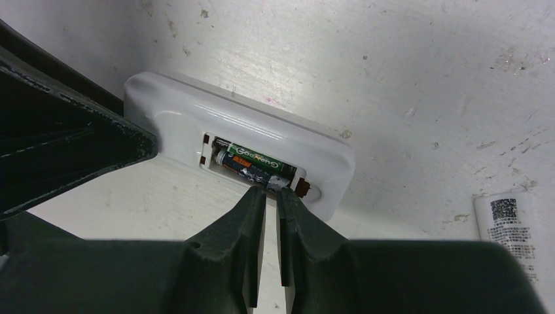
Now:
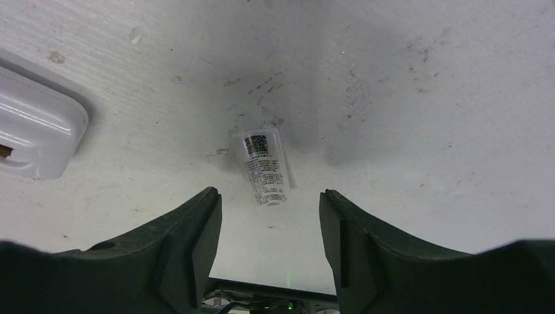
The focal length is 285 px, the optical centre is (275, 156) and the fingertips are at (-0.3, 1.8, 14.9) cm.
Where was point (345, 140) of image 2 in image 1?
out of view
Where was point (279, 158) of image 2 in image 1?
[531, 225]
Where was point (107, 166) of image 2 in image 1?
[345, 229]
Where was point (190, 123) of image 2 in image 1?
[435, 187]
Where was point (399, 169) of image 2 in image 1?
out of view
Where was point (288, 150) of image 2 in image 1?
[542, 216]
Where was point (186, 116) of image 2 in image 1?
[434, 179]
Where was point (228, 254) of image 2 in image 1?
out of view
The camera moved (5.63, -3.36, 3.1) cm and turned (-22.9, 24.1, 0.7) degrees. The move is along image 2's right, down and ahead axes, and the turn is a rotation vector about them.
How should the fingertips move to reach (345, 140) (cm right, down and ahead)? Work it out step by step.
Match in image 1: out of view, so can't triangulate
Estimated depth ~ 14.9 cm
Right of the camera = (x - centre x) * depth / focal length = (345 - 275) * 14.9 / 285 = 3.7 cm
Down from the camera = (y - centre y) * depth / focal length = (140 - 156) * 14.9 / 285 = -0.8 cm
From the fingertips = (right, down, depth) - fingertips = (3.7, -0.8, 14.9) - (-0.3, 1.8, 14.9) = (4.0, -2.6, 0.0) cm
Between the fingers? no
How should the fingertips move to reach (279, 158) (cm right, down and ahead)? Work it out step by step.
Match in image 1: (531, 225)
Lens distortion: small
Corrected for the turn = (531, 225) rotated by (22.9, -24.1, -0.7) degrees = (365, 104)
Parallax in x = 365 - 279 = 86 px
Pixels from centre = 365 - 275 = 90 px
Depth = (focal length * move right - pixels from centre * move ahead) / parallax = (285 * 5.63 - 90 * 3.1) / 86 = (1604.55 - 279) / 86 = 1325.55 / 86 = 15.4 cm
Right of the camera = (x - centre x) * depth / focal length = (279 - 275) * 15.4 / 285 = 0.2 cm
Down from the camera = (y - centre y) * depth / focal length = (158 - 156) * 15.4 / 285 = 0.1 cm
From the fingertips = (right, down, depth) - fingertips = (0.2, 0.1, 15.4) - (-0.3, 1.8, 14.9) = (0.5, -1.7, 0.5) cm
Between the fingers? no
